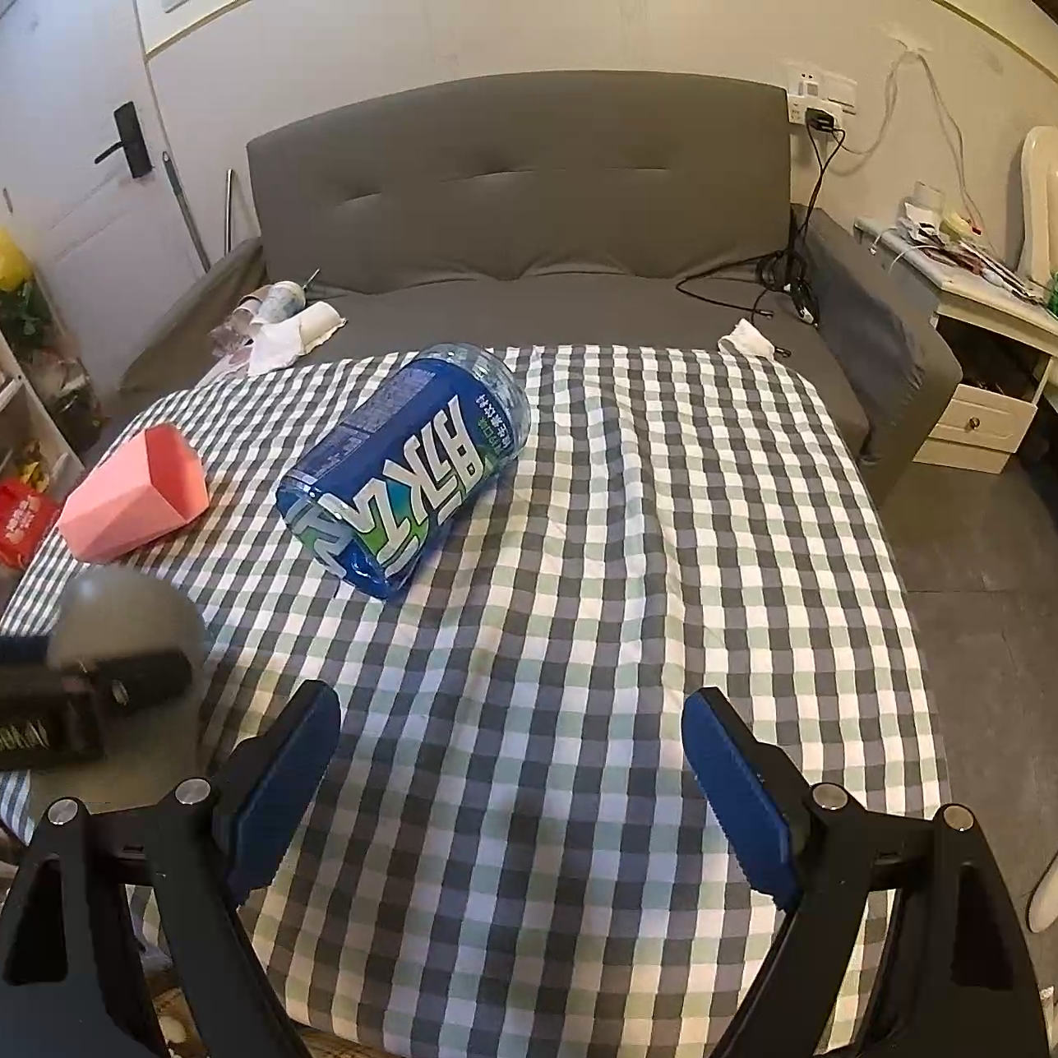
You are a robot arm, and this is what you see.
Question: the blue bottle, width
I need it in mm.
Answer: 61

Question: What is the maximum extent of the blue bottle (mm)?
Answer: 124

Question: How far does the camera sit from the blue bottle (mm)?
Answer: 187

